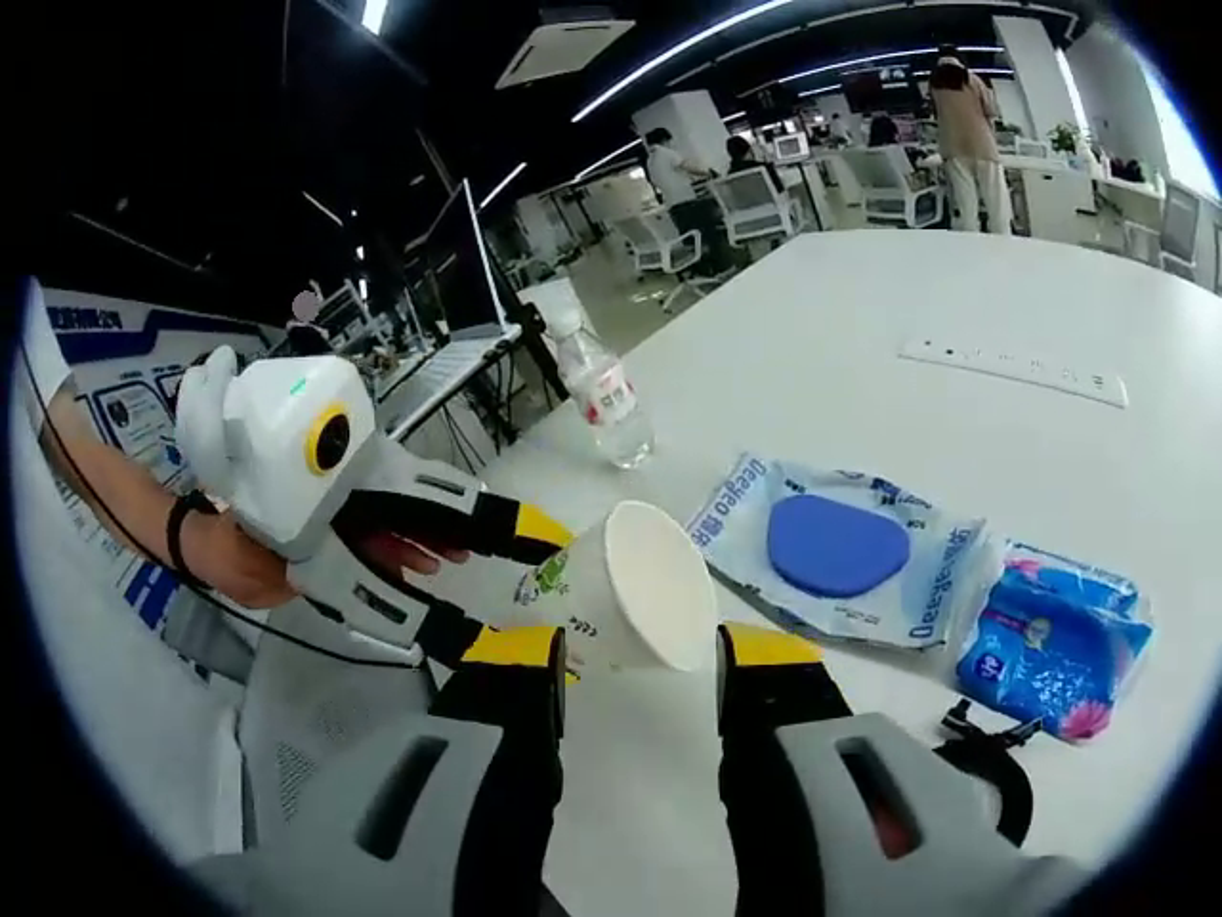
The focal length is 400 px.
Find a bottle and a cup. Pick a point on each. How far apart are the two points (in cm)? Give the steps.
Bottle: at (592, 371), depth ≈ 36.5 cm
Cup: at (631, 597), depth ≈ 13.2 cm
Difference across the image ≈ 12.6 cm
Depth difference = 36.5 − 13.2 = 23.3 cm
Total distance = √(difference across the image² + depth difference²) = √(12.6² + 23.3²) = 26.5 cm
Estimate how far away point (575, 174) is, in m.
4.513
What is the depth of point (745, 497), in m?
0.308
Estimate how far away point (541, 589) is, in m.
0.153
